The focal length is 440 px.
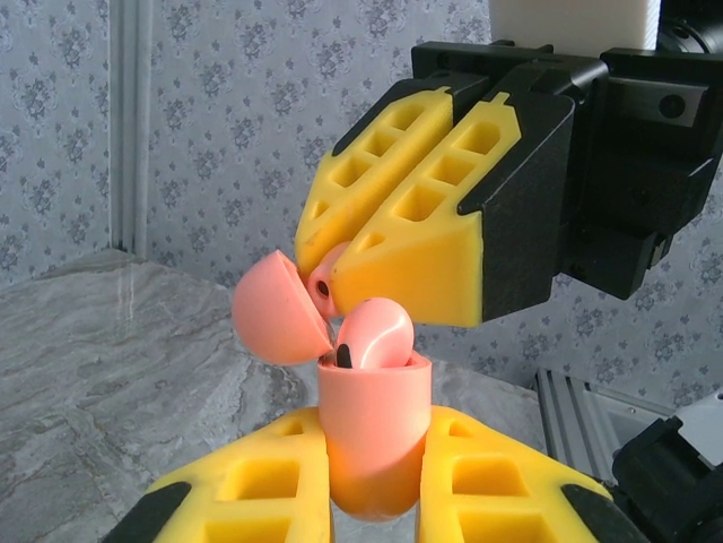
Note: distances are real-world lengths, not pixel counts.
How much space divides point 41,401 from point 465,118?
0.487 metres

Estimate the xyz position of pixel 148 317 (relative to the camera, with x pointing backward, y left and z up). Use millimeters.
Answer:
(-585, 279, -60)

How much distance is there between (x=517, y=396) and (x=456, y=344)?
132 mm

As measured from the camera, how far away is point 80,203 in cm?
66.9

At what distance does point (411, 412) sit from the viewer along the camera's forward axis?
0.073m

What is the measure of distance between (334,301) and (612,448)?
0.604 metres

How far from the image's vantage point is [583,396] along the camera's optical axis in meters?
0.649

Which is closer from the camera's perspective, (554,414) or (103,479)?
(103,479)

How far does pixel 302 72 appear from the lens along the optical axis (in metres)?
0.636

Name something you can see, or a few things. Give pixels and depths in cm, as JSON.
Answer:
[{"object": "coral case", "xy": [373, 441], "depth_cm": 7.2}]

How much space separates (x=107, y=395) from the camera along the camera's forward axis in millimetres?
450

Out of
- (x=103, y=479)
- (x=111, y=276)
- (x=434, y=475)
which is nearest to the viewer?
(x=434, y=475)

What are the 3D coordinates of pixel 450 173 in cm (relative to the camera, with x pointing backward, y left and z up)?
(-10.2, -2.1, 2.3)

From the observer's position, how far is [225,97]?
0.671m

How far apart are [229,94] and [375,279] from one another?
2.176 ft

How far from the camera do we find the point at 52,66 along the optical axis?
1.832 feet

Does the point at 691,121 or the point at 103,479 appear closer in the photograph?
the point at 691,121

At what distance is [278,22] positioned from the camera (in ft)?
2.036
